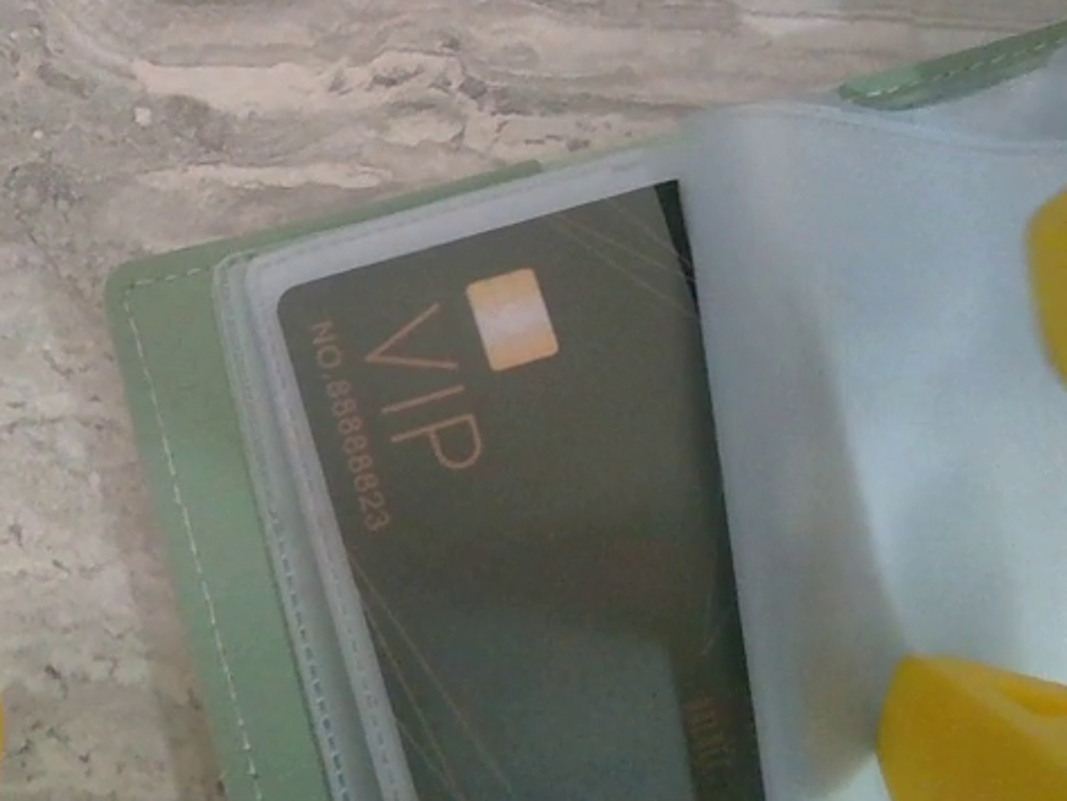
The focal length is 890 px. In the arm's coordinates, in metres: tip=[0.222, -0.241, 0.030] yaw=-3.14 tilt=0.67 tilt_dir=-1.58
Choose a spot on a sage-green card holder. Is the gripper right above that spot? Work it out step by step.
Sage-green card holder: pixel (481, 432)
Spot straight below the gripper: (435, 702)
Offset right in the picture: about 0.006 m
Offset up in the picture: about 0.031 m
Picture right, in the arm's axes = (cos(yaw), sin(yaw)) = (cos(-3.14), sin(-3.14)) = (-1.000, -0.002)
Picture up, in the arm's axes = (-sin(yaw), cos(yaw)) = (0.002, -1.000)
Move = offset right * picture right + offset up * picture up = 0.006 * (-1.000, -0.002) + 0.031 * (0.002, -1.000) = (-0.006, -0.031) m
Target = tip + move = (0.222, -0.241) + (-0.006, -0.031) = (0.216, -0.272) m
Length of the move = sqrt((-0.006)^2 + (-0.031)^2) = 0.032 m
Lined up (within 0.02 m)? 0.032 >= 0.02, so no
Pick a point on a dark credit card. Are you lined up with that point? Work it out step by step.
Dark credit card: pixel (506, 391)
Spot straight below the gripper: (435, 702)
Offset right in the picture: about 0.009 m
Offset up in the picture: about 0.035 m
Picture right, in the arm's axes = (cos(yaw), sin(yaw)) = (cos(-3.14), sin(-3.14)) = (-1.000, -0.002)
Picture up, in the arm's axes = (-sin(yaw), cos(yaw)) = (0.002, -1.000)
Move = offset right * picture right + offset up * picture up = 0.009 * (-1.000, -0.002) + 0.035 * (0.002, -1.000) = (-0.009, -0.035) m
Target = tip + move = (0.222, -0.241) + (-0.009, -0.035) = (0.213, -0.276) m
Length of the move = sqrt((-0.009)^2 + (-0.035)^2) = 0.036 m
Lined up (within 0.02 m)? 0.036 >= 0.02, so no
